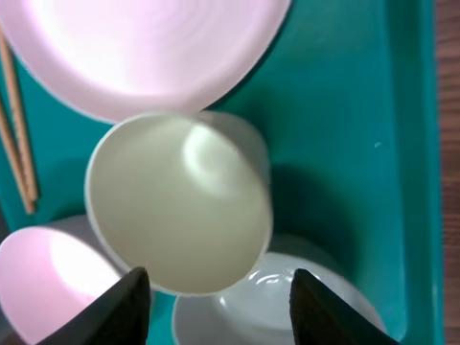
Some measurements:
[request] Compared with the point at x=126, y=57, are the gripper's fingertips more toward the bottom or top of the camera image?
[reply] The gripper's fingertips are nearer the bottom of the camera image than the point at x=126, y=57.
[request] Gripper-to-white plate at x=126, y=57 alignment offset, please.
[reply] Approximately 2.3 inches to the left and 2.2 inches up.
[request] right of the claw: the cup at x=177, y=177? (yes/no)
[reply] No
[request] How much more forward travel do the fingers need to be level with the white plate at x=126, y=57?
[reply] Something like 5.3 inches.
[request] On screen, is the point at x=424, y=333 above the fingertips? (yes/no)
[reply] No.
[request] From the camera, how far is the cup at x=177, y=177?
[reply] Maybe 7.4 inches.
